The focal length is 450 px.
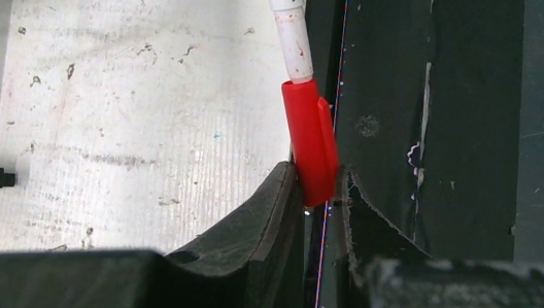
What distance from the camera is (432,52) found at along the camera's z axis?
306 mm

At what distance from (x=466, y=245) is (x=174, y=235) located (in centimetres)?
19.8

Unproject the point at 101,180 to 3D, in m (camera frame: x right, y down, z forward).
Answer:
(-0.112, 0.017, 0.318)

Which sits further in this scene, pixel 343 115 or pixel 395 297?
pixel 343 115

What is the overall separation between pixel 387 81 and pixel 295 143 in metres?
0.192

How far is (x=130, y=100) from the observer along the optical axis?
320mm

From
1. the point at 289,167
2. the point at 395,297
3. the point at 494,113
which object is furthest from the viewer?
the point at 494,113

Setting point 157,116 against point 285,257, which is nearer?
point 285,257

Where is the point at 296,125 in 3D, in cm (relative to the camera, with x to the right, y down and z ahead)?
(0.8, -0.9, 13.5)

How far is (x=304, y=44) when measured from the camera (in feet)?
0.421

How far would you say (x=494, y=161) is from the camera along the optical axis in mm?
298

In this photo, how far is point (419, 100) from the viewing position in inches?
12.01

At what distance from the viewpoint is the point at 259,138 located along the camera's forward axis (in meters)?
0.312

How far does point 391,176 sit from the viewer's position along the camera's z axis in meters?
0.304

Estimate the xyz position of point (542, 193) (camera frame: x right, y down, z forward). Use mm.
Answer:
(192, 28, 295)

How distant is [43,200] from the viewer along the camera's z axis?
31.9 centimetres

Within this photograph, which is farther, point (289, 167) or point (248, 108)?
point (248, 108)

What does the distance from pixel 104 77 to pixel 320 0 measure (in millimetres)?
161

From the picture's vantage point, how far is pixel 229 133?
1.029 ft

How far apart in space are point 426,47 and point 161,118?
0.633 feet

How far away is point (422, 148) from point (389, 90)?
0.048 m

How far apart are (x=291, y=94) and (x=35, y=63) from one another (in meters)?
0.259

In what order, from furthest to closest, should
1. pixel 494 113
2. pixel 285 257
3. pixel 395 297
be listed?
pixel 494 113
pixel 285 257
pixel 395 297
